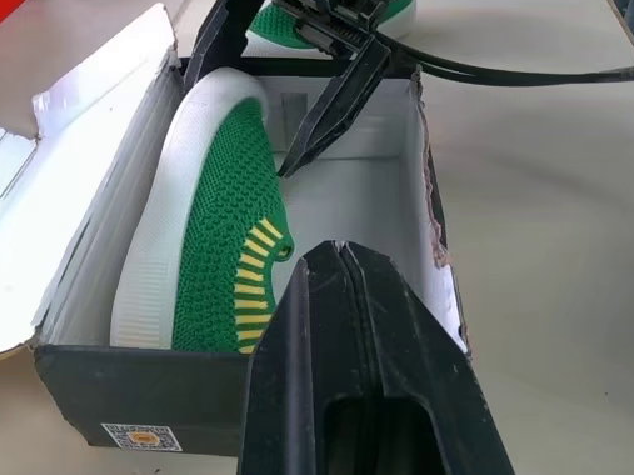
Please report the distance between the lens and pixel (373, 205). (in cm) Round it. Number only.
26
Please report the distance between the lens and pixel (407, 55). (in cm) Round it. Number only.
24
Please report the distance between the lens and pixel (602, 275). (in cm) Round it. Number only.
24
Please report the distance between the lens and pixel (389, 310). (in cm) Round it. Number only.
7
